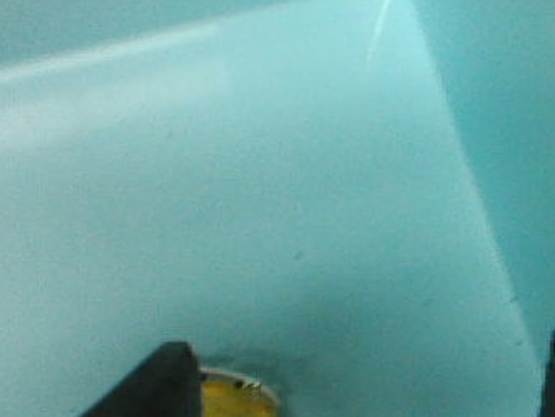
How far does point column 19, row 414 lie from the point of view of this shot?
approx. 10.8 in
Say the depth of point column 286, row 168.
approx. 11.7 in
What's the camera depth reading for point column 7, row 402?
approx. 10.8 in
Camera-to-point column 127, row 41 range?
approx. 12.0 in
What is the distance between the camera and point column 306, row 156?
approx. 11.8 in
Estimate how far from the lens point column 162, row 335 is.
approx. 11.1 in
